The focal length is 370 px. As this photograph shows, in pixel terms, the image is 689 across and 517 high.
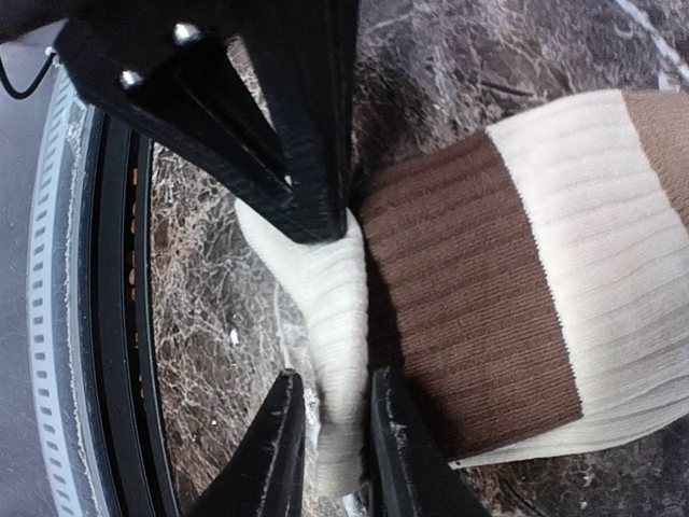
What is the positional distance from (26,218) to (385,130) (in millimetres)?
242

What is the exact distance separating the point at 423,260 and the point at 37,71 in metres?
0.362

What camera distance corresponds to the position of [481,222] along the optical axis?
0.299 feet

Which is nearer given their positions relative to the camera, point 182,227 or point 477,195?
point 477,195

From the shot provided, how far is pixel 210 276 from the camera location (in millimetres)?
128

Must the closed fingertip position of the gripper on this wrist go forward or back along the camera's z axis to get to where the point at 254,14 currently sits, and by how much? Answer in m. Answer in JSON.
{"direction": "back", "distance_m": 0.031}

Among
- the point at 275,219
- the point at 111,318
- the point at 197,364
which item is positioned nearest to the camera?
the point at 275,219

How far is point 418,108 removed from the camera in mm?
108

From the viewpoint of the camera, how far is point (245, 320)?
121 mm

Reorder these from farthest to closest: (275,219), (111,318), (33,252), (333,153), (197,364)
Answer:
(33,252) → (111,318) → (197,364) → (275,219) → (333,153)

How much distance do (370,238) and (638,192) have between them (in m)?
0.078

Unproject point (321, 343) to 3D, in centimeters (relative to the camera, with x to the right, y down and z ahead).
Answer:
(-0.3, 2.2, 9.4)

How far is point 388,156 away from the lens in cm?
11.0

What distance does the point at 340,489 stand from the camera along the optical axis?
0.087m

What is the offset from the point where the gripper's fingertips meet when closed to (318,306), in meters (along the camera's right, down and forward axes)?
(-0.005, -0.017, 0.017)

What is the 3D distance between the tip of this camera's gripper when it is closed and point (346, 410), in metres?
0.010

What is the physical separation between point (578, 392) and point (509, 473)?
31mm

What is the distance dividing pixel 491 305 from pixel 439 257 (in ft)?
0.060

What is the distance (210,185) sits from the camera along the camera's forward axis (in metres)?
0.134

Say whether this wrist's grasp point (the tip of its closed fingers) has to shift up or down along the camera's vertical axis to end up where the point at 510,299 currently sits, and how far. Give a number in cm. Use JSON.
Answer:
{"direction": "up", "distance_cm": 2.0}

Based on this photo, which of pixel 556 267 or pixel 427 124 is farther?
pixel 427 124

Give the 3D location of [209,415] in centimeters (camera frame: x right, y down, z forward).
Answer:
(-4.5, 5.7, 12.2)

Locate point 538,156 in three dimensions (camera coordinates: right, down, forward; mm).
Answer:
(56, -28, 88)

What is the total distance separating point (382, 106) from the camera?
11.3 centimetres

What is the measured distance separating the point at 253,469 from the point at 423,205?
77 mm

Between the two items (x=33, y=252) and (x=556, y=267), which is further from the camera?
(x=33, y=252)

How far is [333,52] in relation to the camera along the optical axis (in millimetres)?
61
